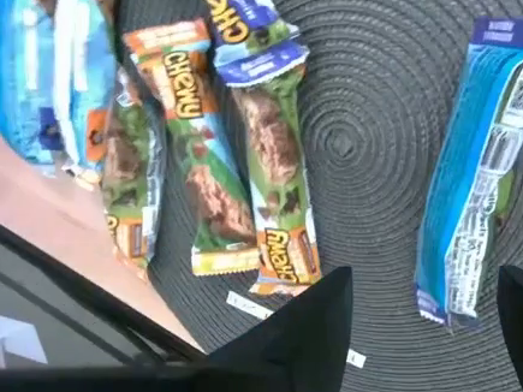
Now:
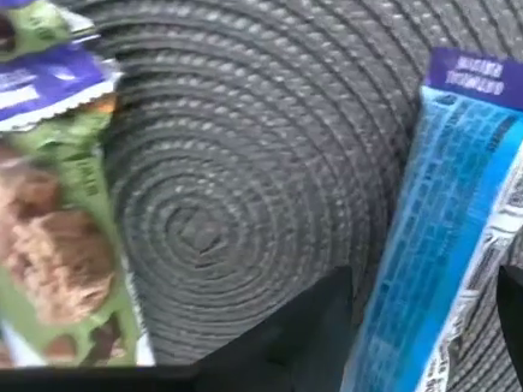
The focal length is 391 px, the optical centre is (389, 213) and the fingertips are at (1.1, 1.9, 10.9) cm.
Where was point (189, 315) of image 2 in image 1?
[333, 199]
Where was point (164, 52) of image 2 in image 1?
[329, 40]
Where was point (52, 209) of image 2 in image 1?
[275, 121]
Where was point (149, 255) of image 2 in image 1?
[315, 159]
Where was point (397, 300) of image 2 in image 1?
[447, 175]
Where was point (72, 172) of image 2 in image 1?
[284, 104]
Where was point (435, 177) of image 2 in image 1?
[467, 95]
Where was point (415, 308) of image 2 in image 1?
[455, 180]
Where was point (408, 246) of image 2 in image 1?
[453, 139]
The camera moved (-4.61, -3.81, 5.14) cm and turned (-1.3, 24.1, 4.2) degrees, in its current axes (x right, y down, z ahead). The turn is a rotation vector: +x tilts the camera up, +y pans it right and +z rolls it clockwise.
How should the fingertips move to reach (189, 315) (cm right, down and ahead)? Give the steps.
Match in image 1: (333, 199)
Lens distortion: small
Corrected for the turn = (333, 199) rotated by (1.3, -24.1, -4.2) degrees = (141, 198)
Parallax in y = 198 - 315 = -117 px
Pixels from centre = 198 - 213 = -15 px
Depth = (focal length * move down - pixels from centre * move ahead) / parallax = (391 * (-3.81) - (-15) * 5.14) / (-117) = (-1489.71 - (-77.1)) / (-117) = -1412.61 / (-117) = 12.1 cm
Right of the camera = (x - centre x) * depth / focal length = (189 - 389) * 12.1 / 391 = -6.2 cm
Down from the camera = (y - centre y) * depth / focal length = (315 - 213) * 12.1 / 391 = 3.2 cm
Offset = (right, down, depth) - fingertips = (-6.2, 3.2, 12.1) - (1.1, 1.9, 10.9) = (-7.3, 1.3, 1.2) cm
Between the fingers? no
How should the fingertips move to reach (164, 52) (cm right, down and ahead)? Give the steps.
Match in image 1: (329, 40)
Lens distortion: small
Corrected for the turn = (329, 40) rotated by (1.3, -24.1, -4.2) degrees = (118, 8)
Parallax in x = 118 - 164 = -46 px
Pixels from centre = 118 - 389 = -271 px
Depth = (focal length * move right - pixels from centre * move ahead) / parallax = (391 * (-4.61) - (-271) * 5.14) / (-46) = (-1802.51 - (-1392.94)) / (-46) = -409.57 / (-46) = 8.9 cm
Right of the camera = (x - centre x) * depth / focal length = (164 - 389) * 8.9 / 391 = -5.1 cm
Down from the camera = (y - centre y) * depth / focal length = (52 - 213) * 8.9 / 391 = -3.7 cm
Offset = (right, down, depth) - fingertips = (-5.1, -3.7, 8.9) - (1.1, 1.9, 10.9) = (-6.2, -5.6, -2.0) cm
Between the fingers? no
